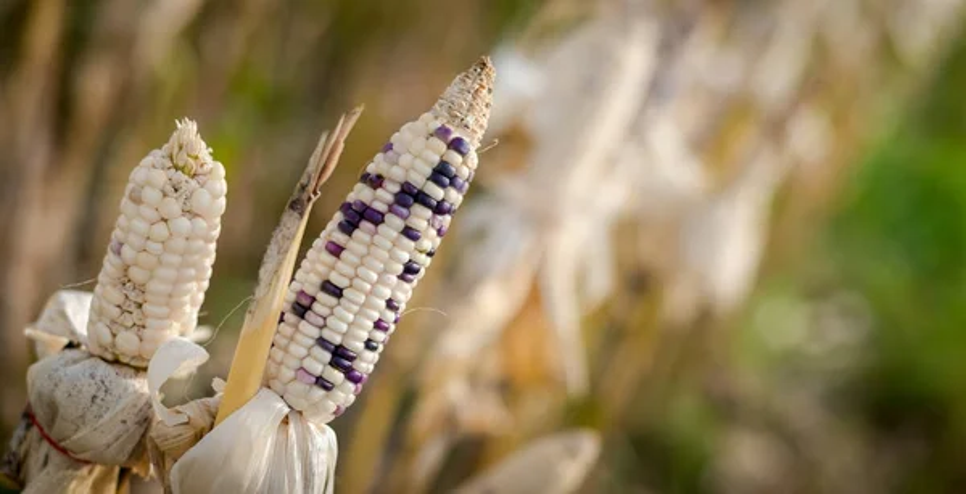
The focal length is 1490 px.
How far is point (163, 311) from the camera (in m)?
0.588
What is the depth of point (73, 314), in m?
0.642
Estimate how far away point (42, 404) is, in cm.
60.1
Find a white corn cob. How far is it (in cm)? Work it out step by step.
Location: (375, 251)
Edges: (292, 406), (485, 58)
Size in the image = sqrt((485 - 292)**2 + (406 - 58)**2) = 398 px
Physical size ~ 15.5 cm
Depth = focal length * physical size / size in the image = 1490 * 15.5 / 398 = 58.0 cm
